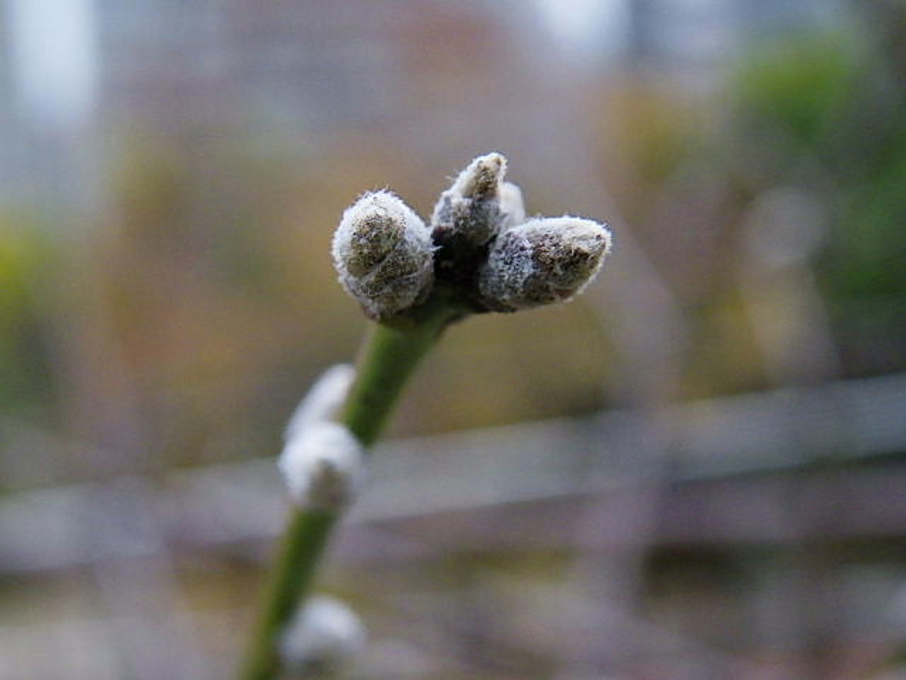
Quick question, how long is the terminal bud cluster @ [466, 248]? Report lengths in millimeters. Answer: 12 millimeters
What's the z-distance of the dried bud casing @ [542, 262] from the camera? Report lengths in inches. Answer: 2.3 inches
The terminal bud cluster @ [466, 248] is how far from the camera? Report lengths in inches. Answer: 2.4 inches
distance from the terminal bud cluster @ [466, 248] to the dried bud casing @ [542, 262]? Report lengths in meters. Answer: 0.005 meters
